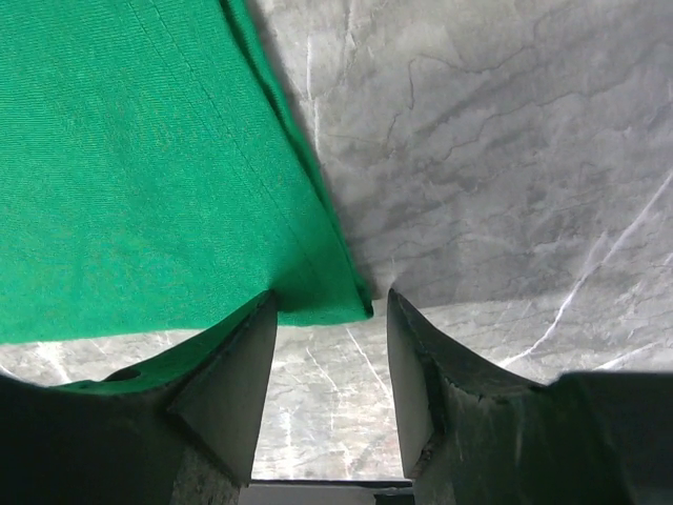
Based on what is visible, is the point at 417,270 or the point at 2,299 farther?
the point at 2,299

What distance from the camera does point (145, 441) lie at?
56mm

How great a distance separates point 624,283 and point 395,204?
0.078 meters

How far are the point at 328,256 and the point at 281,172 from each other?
0.109ft

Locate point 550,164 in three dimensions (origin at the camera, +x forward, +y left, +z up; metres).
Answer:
(0.108, -0.054, 0.023)

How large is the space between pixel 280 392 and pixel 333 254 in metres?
0.101

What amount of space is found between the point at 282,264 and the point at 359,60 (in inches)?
2.84

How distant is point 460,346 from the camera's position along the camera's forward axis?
94 millimetres

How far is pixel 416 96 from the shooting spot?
0.333 feet

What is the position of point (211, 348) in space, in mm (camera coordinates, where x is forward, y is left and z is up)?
(91, 29, -22)

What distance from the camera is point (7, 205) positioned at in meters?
0.145

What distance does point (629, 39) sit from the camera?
8.8 cm

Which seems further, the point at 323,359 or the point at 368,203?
the point at 323,359

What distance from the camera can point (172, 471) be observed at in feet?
0.216

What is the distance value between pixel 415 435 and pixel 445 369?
0.058 feet

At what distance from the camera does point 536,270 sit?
13.2 centimetres

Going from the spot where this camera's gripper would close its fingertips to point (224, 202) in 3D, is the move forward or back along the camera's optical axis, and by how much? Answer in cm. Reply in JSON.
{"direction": "back", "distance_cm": 1.9}

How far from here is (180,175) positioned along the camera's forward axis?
0.414 ft

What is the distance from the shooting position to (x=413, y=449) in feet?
0.292

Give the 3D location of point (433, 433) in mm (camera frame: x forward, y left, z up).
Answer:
(69, -15, -31)

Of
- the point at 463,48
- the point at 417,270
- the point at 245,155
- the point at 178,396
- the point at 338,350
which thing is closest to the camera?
the point at 178,396

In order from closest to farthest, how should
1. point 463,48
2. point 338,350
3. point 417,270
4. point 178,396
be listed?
point 178,396 → point 463,48 → point 417,270 → point 338,350

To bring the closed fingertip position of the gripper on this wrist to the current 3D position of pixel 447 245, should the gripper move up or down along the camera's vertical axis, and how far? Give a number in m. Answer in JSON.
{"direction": "up", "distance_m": 0.020}

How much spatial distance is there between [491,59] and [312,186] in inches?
2.25

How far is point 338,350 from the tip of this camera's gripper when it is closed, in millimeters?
35

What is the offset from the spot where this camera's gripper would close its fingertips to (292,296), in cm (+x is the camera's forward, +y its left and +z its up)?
(0.4, 1.4, 0.2)
